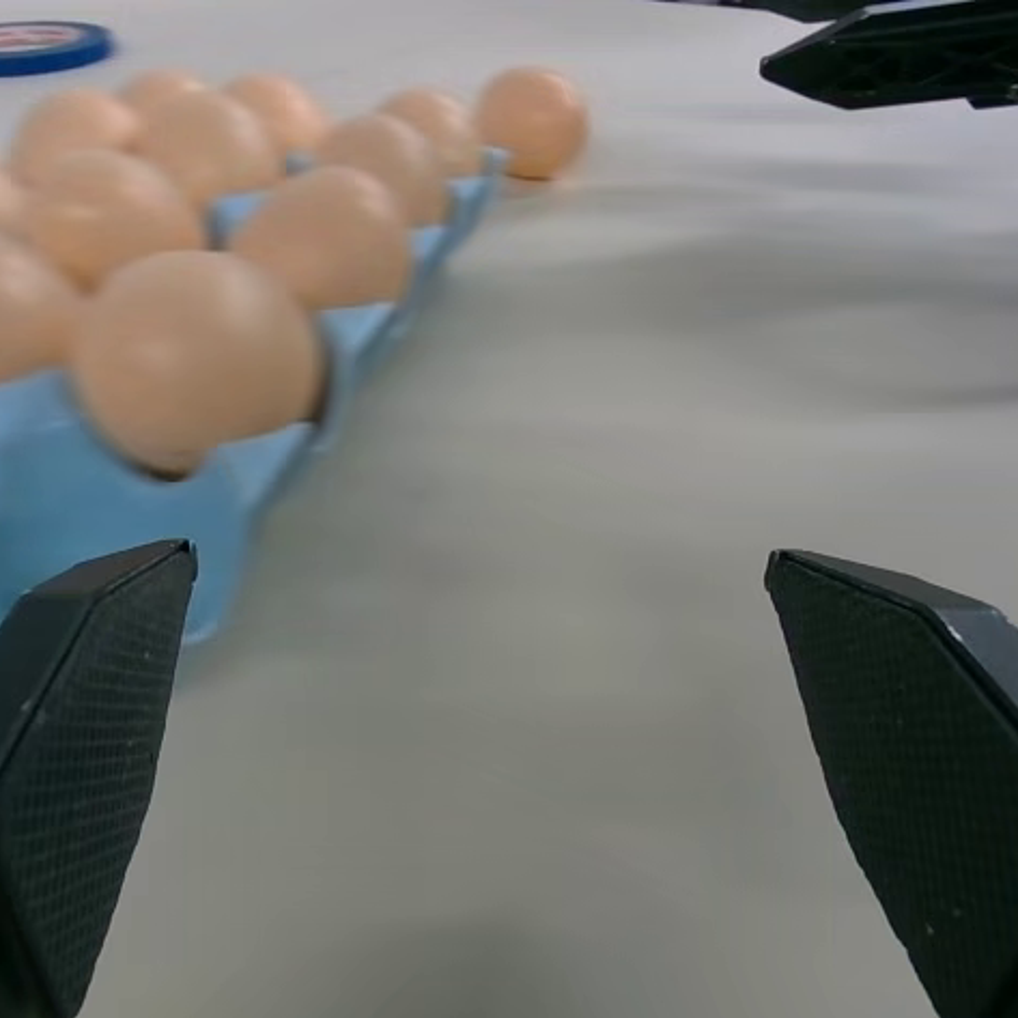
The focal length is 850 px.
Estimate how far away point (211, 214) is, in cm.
22.4
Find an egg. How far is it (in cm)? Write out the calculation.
Location: (532, 112)
Opposite edges: (499, 76), (568, 164)
Size in the image = √((568 - 499)² + (164 - 76)²) = 112 px
Real size ≈ 4.7 cm
Depth = focal length · real size / size in the image = 850 · 4.7 / 112 = 35.7 cm
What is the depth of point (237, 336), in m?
0.162
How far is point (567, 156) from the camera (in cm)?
35.0
